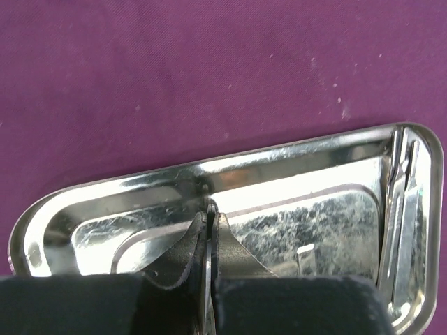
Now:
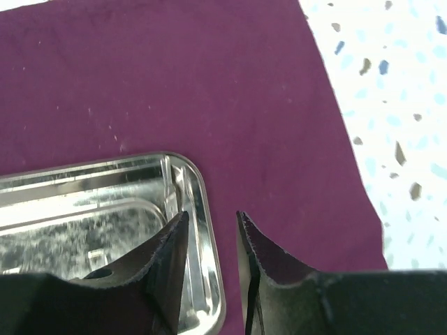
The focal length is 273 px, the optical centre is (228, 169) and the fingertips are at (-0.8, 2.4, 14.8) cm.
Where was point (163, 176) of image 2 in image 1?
[393, 154]
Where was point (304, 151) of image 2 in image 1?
out of view
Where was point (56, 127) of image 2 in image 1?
[269, 85]
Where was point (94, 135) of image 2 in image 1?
[315, 96]
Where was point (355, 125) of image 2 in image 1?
out of view
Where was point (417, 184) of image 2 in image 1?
out of view
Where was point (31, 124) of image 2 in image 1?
[237, 82]
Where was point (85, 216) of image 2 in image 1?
[298, 204]
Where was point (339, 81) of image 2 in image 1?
out of view
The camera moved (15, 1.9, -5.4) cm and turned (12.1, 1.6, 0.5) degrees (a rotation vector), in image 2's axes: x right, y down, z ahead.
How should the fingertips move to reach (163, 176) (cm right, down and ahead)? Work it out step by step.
Same point in image 1: (393, 154)
Lens distortion: small
Corrected for the turn = (393, 154) rotated by (-12.1, -1.6, -0.5) degrees = (384, 210)
Disparity in x = 384 - 163 = 221 px
Pixels from centre = 384 - 228 = 156 px
Depth = (focal length * move right - pixels from centre * move ahead) / disparity = (273 * 15 - 156 * (-5.4)) / 221 = (4095 - (-842.4)) / 221 = 4937.4 / 221 = 22.3 cm
Right of the camera = (x - centre x) * depth / focal length = (163 - 228) * 22.3 / 273 = -5.3 cm
Down from the camera = (y - centre y) * depth / focal length = (176 - 169) * 22.3 / 273 = 0.6 cm
Offset = (right, down, depth) - fingertips = (-5.3, 0.6, 22.3) - (-0.8, 2.4, 14.8) = (-4.5, -1.8, 7.5) cm
Between the fingers? no
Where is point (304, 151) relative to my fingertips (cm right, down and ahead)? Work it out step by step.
Same point in image 1: out of view, so can't triangulate
Depth by eye ≈ 25.6 cm
Right of the camera = (x - centre x) * depth / focal length = (304 - 228) * 25.6 / 273 = 7.1 cm
Down from the camera = (y - centre y) * depth / focal length = (151 - 169) * 25.6 / 273 = -1.7 cm
Offset = (right, down, depth) - fingertips = (7.1, -1.7, 25.6) - (-0.8, 2.4, 14.8) = (7.9, -4.1, 10.8) cm
Between the fingers? no
